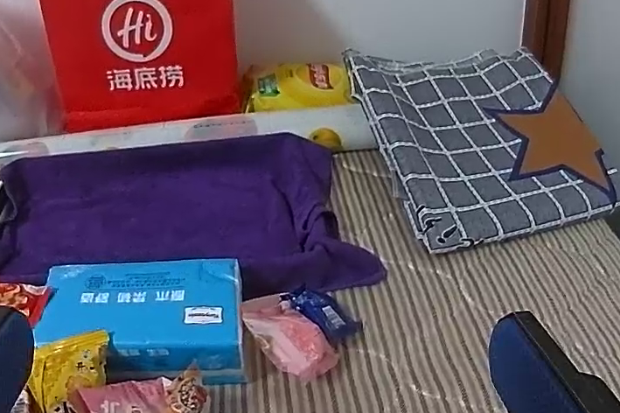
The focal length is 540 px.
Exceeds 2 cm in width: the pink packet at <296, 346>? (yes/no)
Yes.
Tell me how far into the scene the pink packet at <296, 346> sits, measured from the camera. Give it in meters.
0.358 m.
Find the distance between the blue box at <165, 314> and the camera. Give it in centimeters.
36.1 cm.
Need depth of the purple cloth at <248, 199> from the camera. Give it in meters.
0.559 m.
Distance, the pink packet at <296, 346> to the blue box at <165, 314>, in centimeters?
9.4 cm.
